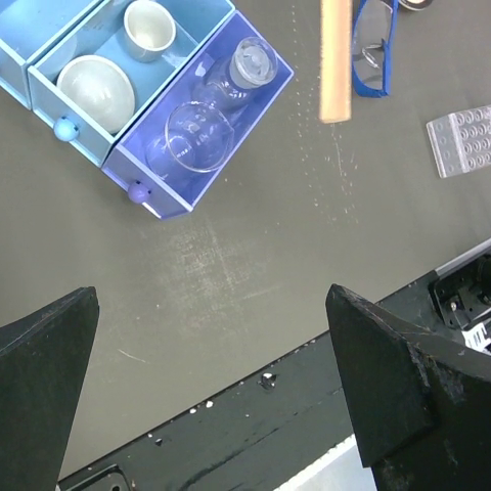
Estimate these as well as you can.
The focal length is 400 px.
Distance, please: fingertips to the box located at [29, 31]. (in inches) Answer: Approx. 12.6 in.
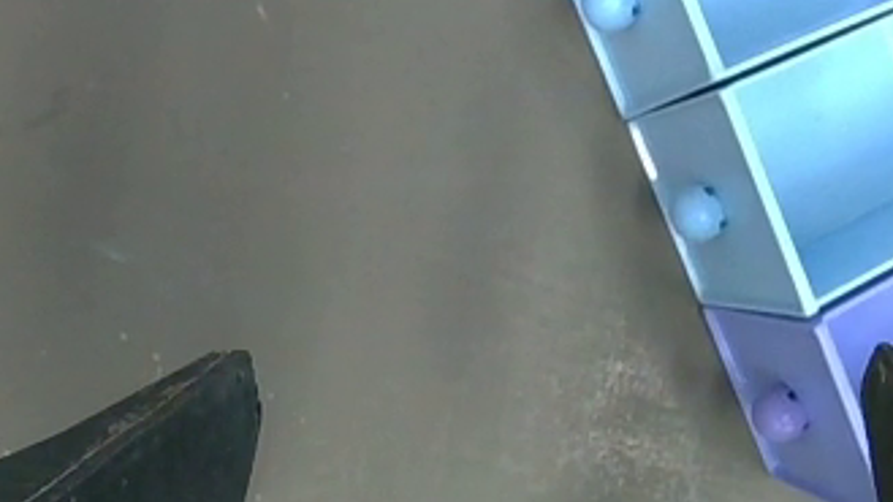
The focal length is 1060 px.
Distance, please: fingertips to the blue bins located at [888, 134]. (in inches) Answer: Approx. 12.0 in.
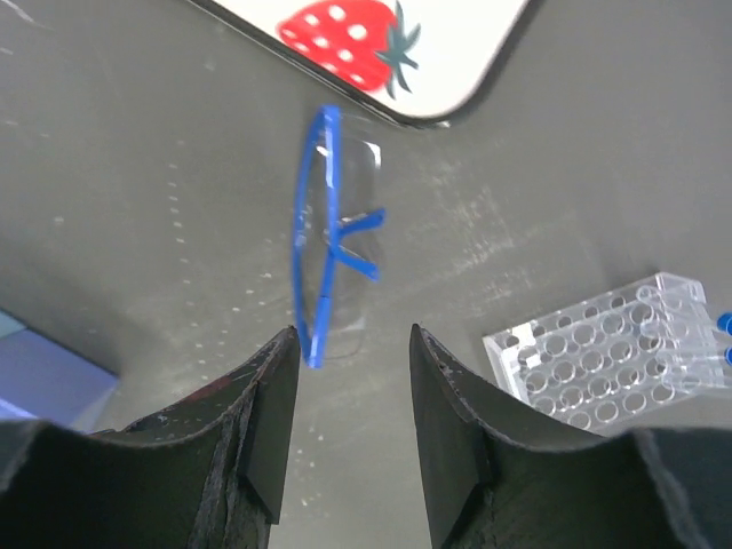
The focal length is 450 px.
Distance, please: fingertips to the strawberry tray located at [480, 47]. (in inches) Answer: Approx. 8.5 in.
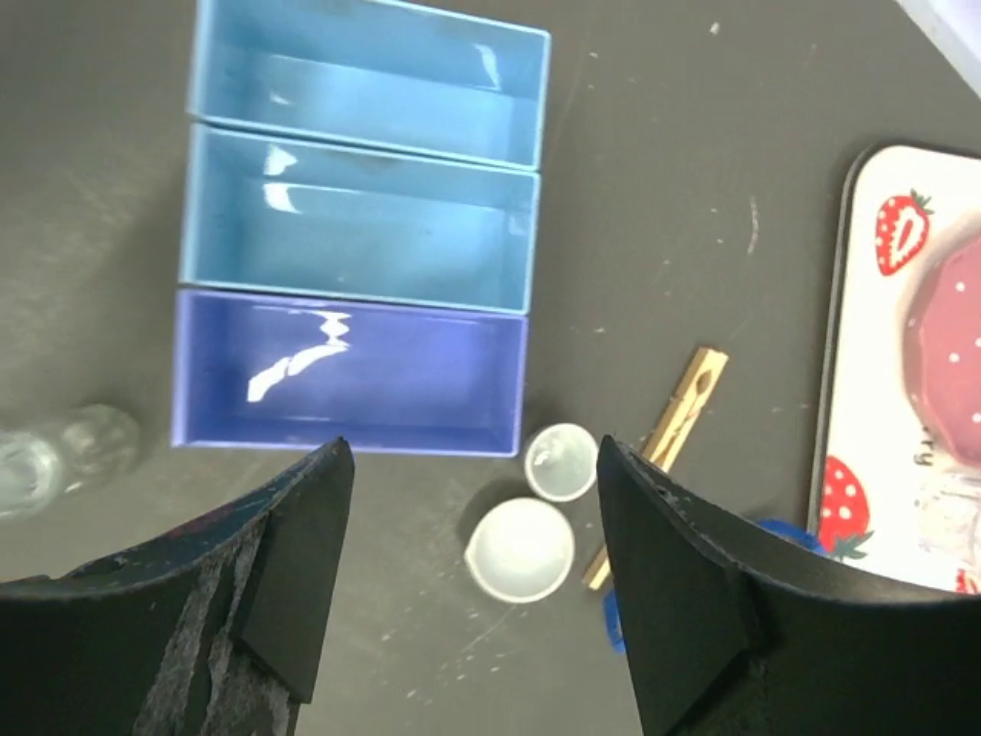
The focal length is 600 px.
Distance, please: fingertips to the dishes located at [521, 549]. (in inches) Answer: Approx. 9.7 in.
